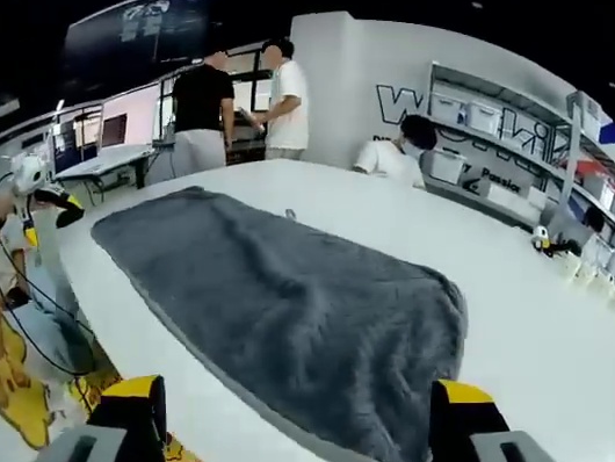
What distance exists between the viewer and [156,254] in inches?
12.91

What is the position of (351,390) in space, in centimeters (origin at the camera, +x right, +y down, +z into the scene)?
(3.7, 13.0, 16.7)

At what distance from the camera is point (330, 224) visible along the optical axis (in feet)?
1.673

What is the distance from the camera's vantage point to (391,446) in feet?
0.386

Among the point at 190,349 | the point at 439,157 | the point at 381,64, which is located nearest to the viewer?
the point at 190,349

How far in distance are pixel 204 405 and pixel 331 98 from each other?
11.218 ft

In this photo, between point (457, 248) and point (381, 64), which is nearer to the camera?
point (457, 248)

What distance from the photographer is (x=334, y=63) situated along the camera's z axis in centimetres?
271.8

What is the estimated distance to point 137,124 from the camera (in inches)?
25.57

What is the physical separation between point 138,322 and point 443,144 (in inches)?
118.02

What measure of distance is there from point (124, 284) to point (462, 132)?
311.2cm

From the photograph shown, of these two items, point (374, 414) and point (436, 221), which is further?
point (436, 221)

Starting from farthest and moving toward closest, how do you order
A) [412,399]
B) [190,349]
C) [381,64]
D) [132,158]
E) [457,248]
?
[381,64]
[132,158]
[457,248]
[190,349]
[412,399]

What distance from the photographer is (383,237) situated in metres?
0.485

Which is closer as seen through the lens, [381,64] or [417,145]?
[417,145]

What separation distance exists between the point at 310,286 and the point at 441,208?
0.741 m

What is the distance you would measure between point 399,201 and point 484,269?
1.362 feet

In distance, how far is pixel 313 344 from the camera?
0.212 metres

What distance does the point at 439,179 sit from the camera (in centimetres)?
207.3

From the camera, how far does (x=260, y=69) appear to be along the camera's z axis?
358.1cm

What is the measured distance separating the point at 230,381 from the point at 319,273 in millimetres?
186

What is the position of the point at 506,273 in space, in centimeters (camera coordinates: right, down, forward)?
(45.0, 7.6, 40.8)

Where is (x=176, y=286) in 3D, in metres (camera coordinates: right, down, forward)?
(-0.164, 0.065, 0.269)
